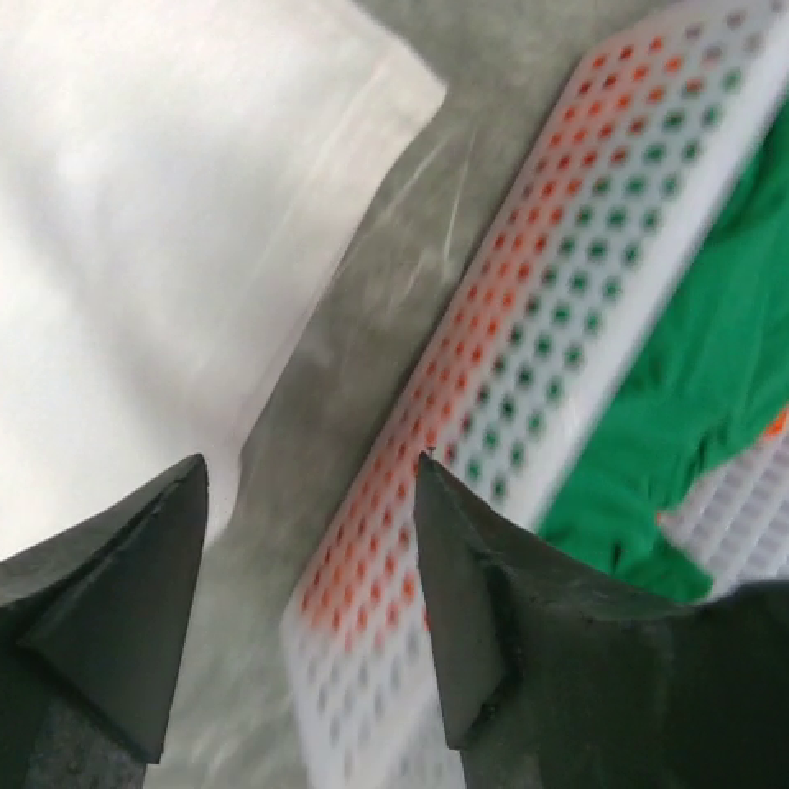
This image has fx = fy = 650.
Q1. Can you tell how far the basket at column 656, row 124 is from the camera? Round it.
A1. Approx. 0.18 m

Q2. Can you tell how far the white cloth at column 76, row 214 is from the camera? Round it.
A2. Approx. 0.18 m

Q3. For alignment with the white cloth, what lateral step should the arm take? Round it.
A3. Left 0.07 m

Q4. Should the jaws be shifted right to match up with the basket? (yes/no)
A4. Yes

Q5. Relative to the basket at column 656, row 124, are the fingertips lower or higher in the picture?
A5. Lower

